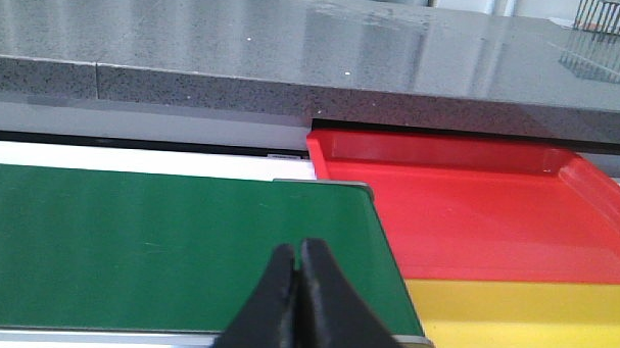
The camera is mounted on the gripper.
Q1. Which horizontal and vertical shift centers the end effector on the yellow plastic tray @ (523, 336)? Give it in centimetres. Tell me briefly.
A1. Just 15.7 centimeters right and 18.3 centimeters down.

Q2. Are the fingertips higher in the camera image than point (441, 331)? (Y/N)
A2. Y.

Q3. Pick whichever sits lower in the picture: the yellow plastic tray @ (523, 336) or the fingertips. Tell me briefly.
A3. The yellow plastic tray @ (523, 336) is lower in the picture.

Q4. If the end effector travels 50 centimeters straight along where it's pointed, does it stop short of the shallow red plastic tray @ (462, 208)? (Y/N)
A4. N.

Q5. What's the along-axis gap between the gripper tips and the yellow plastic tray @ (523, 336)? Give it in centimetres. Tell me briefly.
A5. 19.3 centimeters from the fingertips.

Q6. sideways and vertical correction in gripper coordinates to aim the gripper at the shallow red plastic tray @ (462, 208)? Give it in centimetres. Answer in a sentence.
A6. It's 16.3 centimeters right and 16.9 centimeters down in the gripper's frame.

